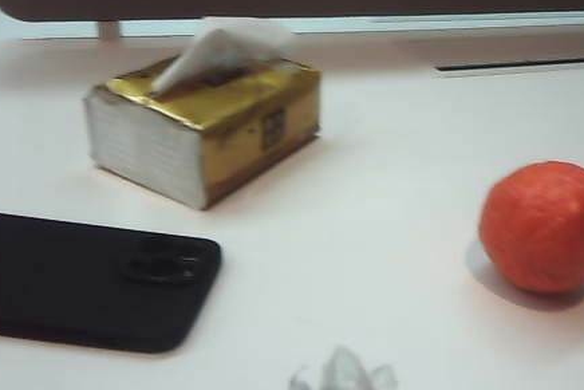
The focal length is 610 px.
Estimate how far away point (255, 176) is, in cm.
42.1
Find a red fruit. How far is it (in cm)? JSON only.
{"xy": [548, 227], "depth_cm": 30.9}
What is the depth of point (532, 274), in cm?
31.9
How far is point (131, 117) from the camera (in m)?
0.378
